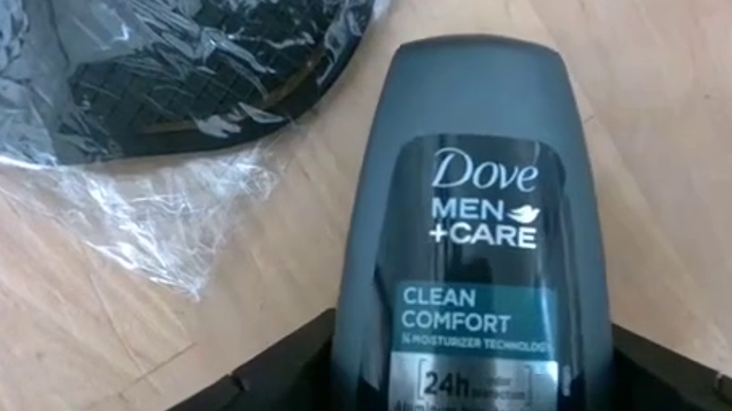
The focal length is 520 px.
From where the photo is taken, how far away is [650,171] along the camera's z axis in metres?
0.101

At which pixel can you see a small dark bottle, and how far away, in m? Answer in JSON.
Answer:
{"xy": [471, 255], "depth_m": 0.074}

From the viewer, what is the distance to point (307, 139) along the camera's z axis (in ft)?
0.345

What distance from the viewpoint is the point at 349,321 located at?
0.264ft

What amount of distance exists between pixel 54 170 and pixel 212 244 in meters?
0.034

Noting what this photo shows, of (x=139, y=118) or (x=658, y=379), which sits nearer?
(x=658, y=379)

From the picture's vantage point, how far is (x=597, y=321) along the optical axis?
75 millimetres

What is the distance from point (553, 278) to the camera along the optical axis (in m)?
0.073

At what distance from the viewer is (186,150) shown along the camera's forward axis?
103 millimetres

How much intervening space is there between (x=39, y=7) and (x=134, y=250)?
47mm

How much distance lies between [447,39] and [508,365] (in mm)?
53

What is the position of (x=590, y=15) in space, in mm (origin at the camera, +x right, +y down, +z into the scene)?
(42, -36, 98)

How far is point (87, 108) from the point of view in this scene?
0.331ft

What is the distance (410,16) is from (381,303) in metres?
0.056

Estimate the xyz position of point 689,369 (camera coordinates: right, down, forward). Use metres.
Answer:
(0.047, 0.024, 0.071)

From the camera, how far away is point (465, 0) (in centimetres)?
9.9

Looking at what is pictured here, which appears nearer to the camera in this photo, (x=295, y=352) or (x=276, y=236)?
(x=295, y=352)
